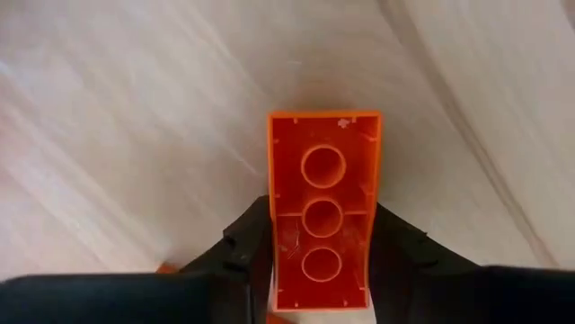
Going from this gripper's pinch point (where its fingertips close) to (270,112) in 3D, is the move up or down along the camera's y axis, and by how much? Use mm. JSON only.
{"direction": "up", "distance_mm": 37}

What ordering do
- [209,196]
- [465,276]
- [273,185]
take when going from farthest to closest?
[209,196] > [273,185] > [465,276]

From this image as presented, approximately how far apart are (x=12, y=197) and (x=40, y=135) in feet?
0.092

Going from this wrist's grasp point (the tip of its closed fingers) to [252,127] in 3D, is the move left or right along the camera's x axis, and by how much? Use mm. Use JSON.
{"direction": "left", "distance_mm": 23}

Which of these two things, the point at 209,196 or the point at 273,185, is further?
the point at 209,196

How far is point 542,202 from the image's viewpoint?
4.28 inches

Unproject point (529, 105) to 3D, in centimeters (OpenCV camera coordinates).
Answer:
(8.3, -2.0, 9.9)

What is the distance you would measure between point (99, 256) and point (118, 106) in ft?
0.200

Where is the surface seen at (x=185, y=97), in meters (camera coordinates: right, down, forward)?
(-0.035, -0.023, 0.098)

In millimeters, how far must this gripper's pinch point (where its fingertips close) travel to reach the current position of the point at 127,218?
72

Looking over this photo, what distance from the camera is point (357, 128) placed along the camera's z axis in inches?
3.33

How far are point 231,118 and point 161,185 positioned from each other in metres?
0.037

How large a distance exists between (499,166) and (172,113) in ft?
0.387

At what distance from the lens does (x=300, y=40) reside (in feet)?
0.307

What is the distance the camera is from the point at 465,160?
0.342 feet

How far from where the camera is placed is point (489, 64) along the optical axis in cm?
9.5

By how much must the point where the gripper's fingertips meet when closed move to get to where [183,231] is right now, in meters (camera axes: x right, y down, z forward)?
(-0.051, 0.007, 0.002)

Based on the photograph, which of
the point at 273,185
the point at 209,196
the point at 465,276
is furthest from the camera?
the point at 209,196

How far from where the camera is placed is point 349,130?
8.5cm

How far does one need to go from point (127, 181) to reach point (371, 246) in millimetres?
88

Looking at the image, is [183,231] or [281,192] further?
[183,231]

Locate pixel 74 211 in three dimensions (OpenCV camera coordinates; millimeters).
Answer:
(-82, 18, 109)

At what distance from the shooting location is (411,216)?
110mm

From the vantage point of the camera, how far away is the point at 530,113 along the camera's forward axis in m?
0.100

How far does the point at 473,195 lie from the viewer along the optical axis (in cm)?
10.8

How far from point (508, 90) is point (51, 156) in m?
0.162
